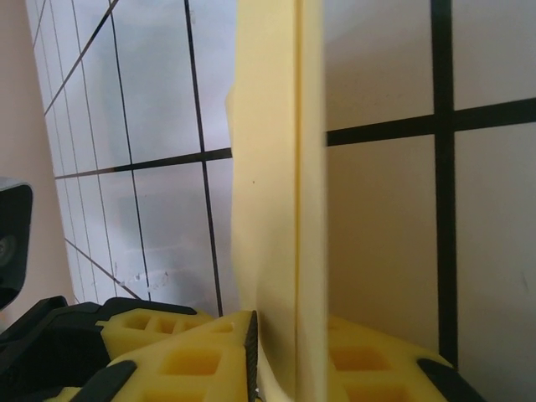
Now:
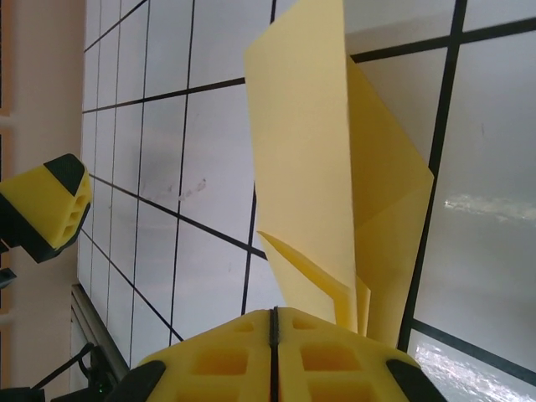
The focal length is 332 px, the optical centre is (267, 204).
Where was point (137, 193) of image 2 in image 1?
[112, 273]
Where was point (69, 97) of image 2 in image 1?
[40, 164]
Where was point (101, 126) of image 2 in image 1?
[71, 194]
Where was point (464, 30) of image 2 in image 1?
[456, 108]
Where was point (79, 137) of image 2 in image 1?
[58, 203]
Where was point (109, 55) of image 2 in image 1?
[63, 120]
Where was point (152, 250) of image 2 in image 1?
hidden
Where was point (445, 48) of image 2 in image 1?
[432, 137]
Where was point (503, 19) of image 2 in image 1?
[524, 93]
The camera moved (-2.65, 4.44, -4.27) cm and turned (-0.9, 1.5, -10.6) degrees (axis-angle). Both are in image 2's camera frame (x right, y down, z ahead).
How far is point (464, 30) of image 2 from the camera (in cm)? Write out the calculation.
In image 1: (456, 108)
Lens distortion: small
Corrected for the turn = (456, 108) rotated by (0.9, -1.5, 10.6) degrees = (460, 139)
Disparity in y = 139 − 30 = 109 px
Pixels from centre = 139 − 204 = -65 px
Depth = (focal length × move down − pixels from centre × move ahead) / disparity = (332 × 4.44 − (-65) × (-4.27)) / 109 = (1474.08 − 277.55) / 109 = 1196.53 / 109 = 11.0 cm
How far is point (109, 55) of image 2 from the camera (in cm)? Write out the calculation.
In image 1: (63, 120)
Lens distortion: small
Corrected for the turn = (63, 120) rotated by (0.9, -1.5, 10.6) degrees = (70, 75)
Disparity in x = 70 − 109 = -39 px
Pixels from centre = 70 − 267 = -197 px
Depth = (focal length × move right − pixels from centre × move ahead) / disparity = (332 × (-2.65) − (-197) × (-4.27)) / (-39) = (-879.8 − 841.19) / (-39) = -1720.99 / (-39) = 44.1 cm
